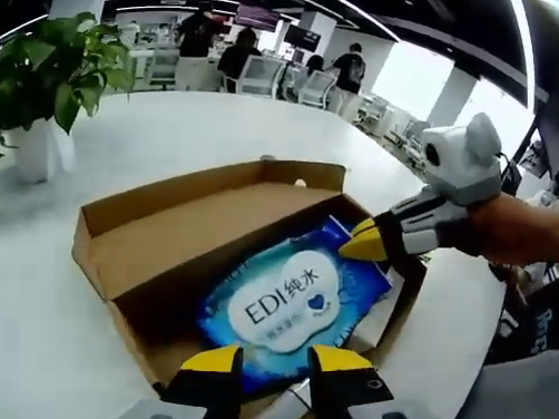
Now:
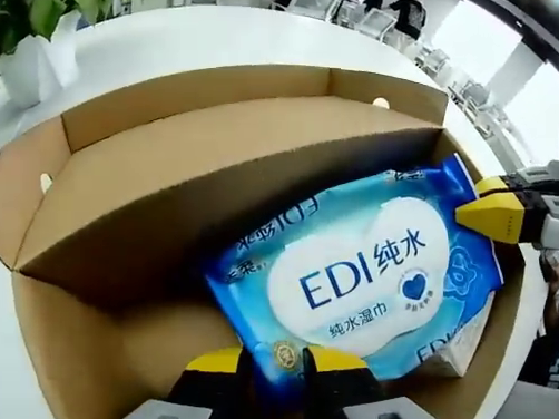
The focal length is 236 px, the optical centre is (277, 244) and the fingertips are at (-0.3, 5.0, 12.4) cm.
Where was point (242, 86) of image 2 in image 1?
[204, 186]
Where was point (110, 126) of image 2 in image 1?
[118, 220]
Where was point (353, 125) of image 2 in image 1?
[277, 210]
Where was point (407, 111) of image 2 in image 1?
[317, 186]
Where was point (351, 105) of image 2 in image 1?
[278, 188]
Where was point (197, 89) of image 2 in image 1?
[175, 192]
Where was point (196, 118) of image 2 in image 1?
[176, 214]
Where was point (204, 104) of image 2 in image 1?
[180, 201]
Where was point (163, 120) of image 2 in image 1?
[152, 216]
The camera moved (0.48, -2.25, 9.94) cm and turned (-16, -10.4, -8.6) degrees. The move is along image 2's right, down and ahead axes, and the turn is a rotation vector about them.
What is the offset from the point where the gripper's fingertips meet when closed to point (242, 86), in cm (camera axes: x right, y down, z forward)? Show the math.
Match in image 1: (204, 186)
Lens distortion: too large to triangulate
Estimated depth ≈ 19.3 cm
Right of the camera ≈ -3.5 cm
Down from the camera ≈ -15.6 cm
From the fingertips = (right, down, depth) - fingertips = (-3.5, -15.6, 19.3) - (-0.3, 5.0, 12.4) = (-3.2, -20.6, 6.9) cm
Between the fingers? no
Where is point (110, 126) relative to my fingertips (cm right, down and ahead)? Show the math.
Match in image 1: (118, 220)
Lens distortion: too large to triangulate
Estimated depth ≈ 14.0 cm
Right of the camera ≈ -13.8 cm
Down from the camera ≈ -9.7 cm
From the fingertips = (right, down, depth) - fingertips = (-13.8, -9.7, 14.0) - (-0.3, 5.0, 12.4) = (-13.5, -14.7, 1.6) cm
Between the fingers? no
